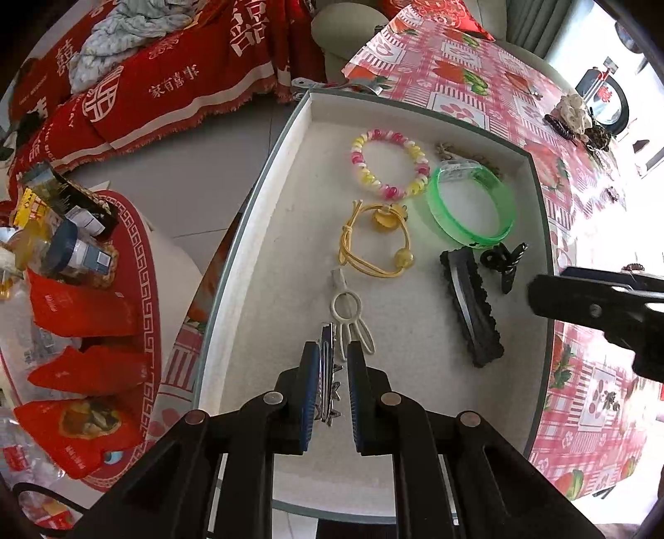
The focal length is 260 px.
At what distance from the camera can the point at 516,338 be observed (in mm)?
152

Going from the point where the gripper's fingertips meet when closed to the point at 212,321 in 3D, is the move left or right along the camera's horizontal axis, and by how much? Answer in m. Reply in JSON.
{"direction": "left", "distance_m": 0.065}

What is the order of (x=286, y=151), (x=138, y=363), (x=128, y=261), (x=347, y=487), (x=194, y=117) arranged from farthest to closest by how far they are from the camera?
1. (x=194, y=117)
2. (x=128, y=261)
3. (x=138, y=363)
4. (x=286, y=151)
5. (x=347, y=487)

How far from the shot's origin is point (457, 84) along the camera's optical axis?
0.233 m

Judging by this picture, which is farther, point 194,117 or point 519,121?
point 194,117

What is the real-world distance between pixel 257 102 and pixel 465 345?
1195mm

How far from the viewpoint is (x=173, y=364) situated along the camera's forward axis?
0.127 m

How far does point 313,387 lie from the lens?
0.288ft

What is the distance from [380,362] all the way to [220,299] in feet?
0.329

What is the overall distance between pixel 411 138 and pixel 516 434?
0.251 meters

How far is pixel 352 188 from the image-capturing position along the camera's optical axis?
17.8 cm

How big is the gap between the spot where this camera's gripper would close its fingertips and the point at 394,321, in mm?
46

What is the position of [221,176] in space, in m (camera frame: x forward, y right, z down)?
(0.813, -0.415, -0.392)

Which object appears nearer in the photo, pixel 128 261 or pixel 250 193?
pixel 250 193

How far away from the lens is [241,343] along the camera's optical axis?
6.01 inches

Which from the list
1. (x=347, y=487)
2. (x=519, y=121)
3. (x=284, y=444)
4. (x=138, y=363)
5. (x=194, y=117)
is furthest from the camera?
(x=194, y=117)

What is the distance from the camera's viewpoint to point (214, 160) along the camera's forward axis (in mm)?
827

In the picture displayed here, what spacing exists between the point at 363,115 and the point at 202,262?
2.382ft

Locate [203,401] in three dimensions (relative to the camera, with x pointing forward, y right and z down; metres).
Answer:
(0.119, -0.073, 0.066)

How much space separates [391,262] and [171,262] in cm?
48.2

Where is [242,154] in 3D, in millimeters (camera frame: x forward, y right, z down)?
(832, -346, -487)

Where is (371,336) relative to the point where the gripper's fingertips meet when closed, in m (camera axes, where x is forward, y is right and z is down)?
(0.022, 0.023, -0.002)

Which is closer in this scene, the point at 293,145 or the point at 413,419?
the point at 413,419

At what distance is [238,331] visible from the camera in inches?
6.07

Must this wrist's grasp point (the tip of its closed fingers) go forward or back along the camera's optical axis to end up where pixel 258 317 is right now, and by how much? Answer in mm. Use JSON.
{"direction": "forward", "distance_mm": 26}

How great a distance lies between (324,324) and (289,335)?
0.022 meters

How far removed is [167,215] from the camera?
785 mm
